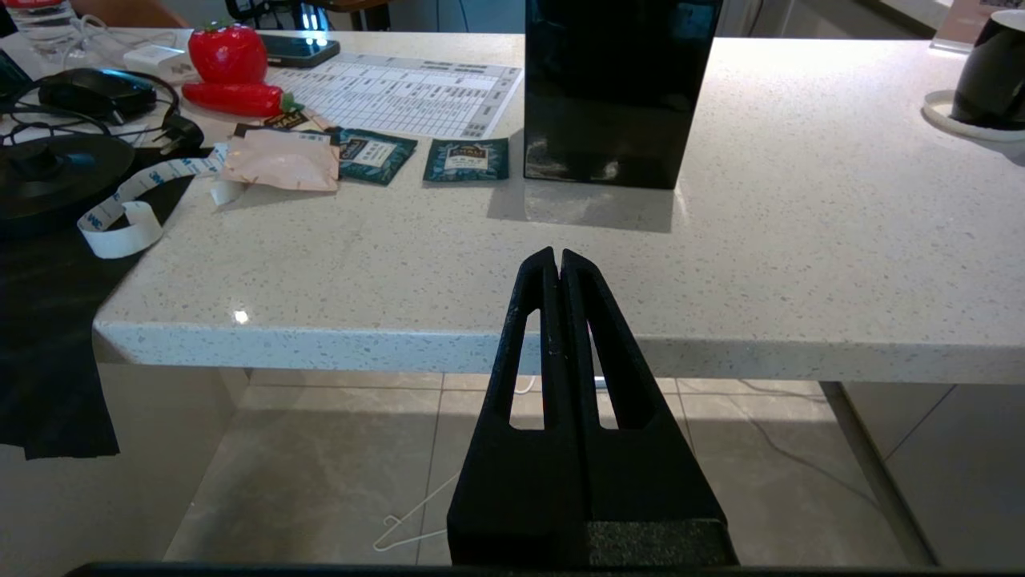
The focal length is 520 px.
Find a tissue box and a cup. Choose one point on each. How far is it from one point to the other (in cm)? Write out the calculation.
Tissue box: pixel (616, 89), depth ≈ 40.4 cm
Cup: pixel (994, 75), depth ≈ 50.8 cm
Gap across the image ≈ 39.7 cm
Depth gap = 50.8 - 40.4 = 10.4 cm
Total distance = √(gap across the image² + depth gap²) = √(39.7² + 10.4²) = 41.0 cm
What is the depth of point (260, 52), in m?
0.600
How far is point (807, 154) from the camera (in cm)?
50.9
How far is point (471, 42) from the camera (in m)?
0.755
